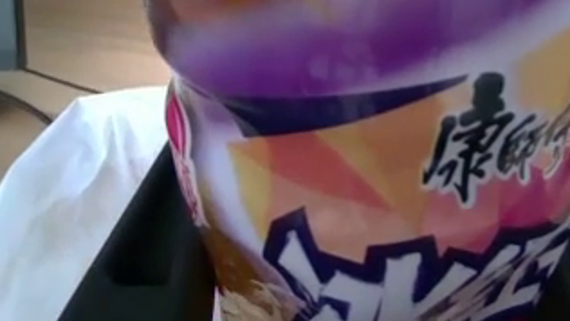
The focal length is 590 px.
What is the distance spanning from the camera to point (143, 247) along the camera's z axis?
8.8 cm

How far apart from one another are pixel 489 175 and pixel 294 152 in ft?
0.072

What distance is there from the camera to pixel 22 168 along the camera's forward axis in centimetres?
26.0

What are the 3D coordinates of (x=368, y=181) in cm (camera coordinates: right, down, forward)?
(0.9, 0.2, 6.5)

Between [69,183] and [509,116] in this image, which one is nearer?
[509,116]

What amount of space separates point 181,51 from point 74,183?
0.236 m

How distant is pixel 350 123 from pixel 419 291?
0.082ft

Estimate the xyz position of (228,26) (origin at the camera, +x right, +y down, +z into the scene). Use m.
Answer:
(-0.006, -0.014, 0.060)

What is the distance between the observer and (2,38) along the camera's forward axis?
0.415 metres

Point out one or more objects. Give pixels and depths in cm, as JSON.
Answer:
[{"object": "bottle", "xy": [403, 76], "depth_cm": 5.8}]

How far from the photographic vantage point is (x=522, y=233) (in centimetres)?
7.1

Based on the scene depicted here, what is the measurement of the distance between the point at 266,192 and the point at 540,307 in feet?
0.147

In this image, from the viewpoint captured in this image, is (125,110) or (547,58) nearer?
(547,58)

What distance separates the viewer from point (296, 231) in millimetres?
70

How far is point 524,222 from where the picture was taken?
7.0 centimetres

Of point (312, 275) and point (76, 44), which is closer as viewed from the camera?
point (312, 275)

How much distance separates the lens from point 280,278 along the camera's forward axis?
2.99 inches

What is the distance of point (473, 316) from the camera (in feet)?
0.254
